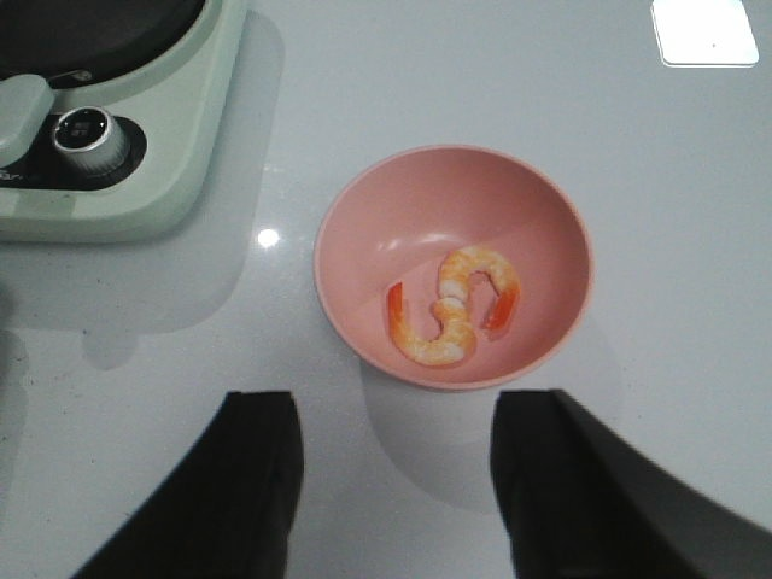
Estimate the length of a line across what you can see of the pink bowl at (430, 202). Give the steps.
Real size ≈ 12.9 cm
Opposite edges: (315, 267), (591, 267)
Apparent size = 591 − 315 = 276 px
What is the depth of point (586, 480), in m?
0.084
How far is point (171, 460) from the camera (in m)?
0.304
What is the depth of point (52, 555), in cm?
28.6
